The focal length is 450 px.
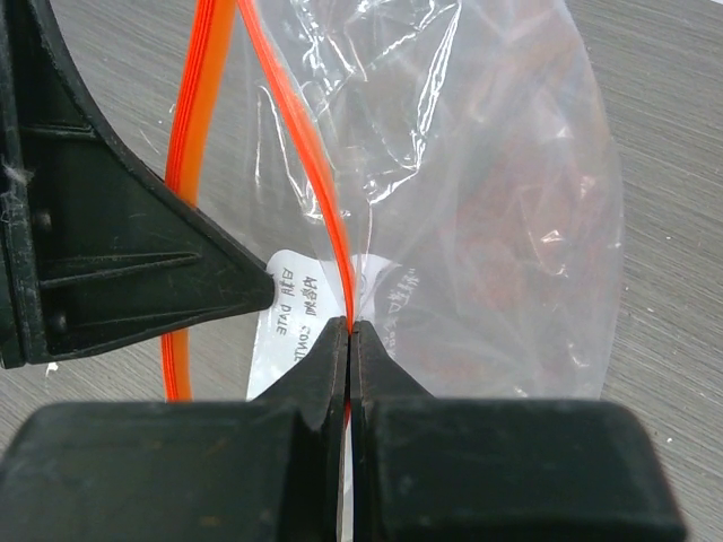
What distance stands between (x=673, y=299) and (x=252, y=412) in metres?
0.385

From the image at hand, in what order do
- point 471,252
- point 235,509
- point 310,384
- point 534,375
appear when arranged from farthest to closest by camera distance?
point 471,252 > point 534,375 > point 310,384 > point 235,509

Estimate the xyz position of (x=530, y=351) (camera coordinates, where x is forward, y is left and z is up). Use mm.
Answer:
(322, -127, -55)

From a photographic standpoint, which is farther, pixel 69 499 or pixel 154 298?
pixel 154 298

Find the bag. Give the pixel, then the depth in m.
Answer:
(497,226), 0.351 m

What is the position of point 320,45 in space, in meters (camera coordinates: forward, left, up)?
(0.405, 0.032, 0.212)

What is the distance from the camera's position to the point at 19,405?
32.4 cm

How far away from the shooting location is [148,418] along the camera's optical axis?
0.112ft

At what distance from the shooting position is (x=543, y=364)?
31.9cm

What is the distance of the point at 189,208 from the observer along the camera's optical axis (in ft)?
0.472

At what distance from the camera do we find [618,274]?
33.9 cm

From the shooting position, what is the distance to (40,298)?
0.118 m

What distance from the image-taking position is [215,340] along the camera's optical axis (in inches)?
13.18

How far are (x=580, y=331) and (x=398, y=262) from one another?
5.65 inches

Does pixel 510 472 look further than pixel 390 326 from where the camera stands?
No

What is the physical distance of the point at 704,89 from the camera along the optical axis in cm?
39.6

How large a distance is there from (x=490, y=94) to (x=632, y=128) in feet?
0.423

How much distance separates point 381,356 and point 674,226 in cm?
35.3
